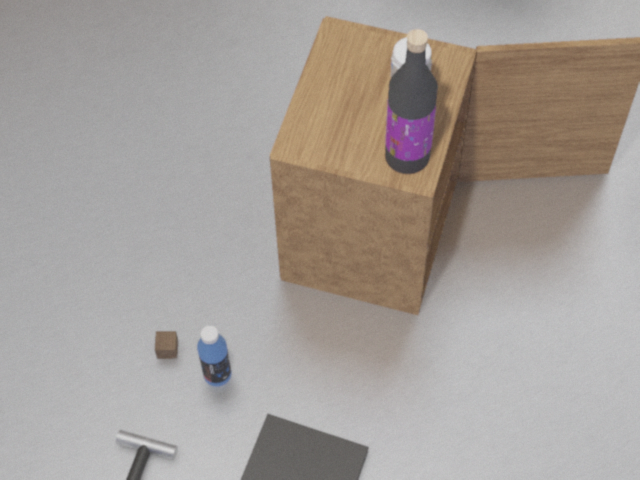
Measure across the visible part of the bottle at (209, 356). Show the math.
Physical size ≈ 5.4 cm
Opposite edges: (199, 358), (228, 353)
Apparent size = √((228 − 199)² + (358 − 353)²) = 29 px
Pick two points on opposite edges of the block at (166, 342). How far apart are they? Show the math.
Physical size ≈ 5.1 cm
Opposite edges: (166, 331), (166, 358)
Apparent size = 358 − 331 = 27 px
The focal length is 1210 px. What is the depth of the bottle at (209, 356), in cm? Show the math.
Depth = focal length × physical size ÷ apparent size = 1210 × 5.4 ÷ 29 = 225.3 cm
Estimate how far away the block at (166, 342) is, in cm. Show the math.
Depth = focal length × physical size ÷ apparent size = 1210 × 5.1 ÷ 27 = 228.6 cm
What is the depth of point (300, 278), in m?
2.356
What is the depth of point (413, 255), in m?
2.157
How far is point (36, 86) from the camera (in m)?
2.644
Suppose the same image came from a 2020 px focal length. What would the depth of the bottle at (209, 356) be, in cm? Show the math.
Depth = focal length × physical size ÷ apparent size = 2020 × 5.4 ÷ 29 = 376.1 cm
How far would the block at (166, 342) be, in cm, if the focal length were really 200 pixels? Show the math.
Depth = focal length × physical size ÷ apparent size = 200 × 5.1 ÷ 27 = 37.8 cm
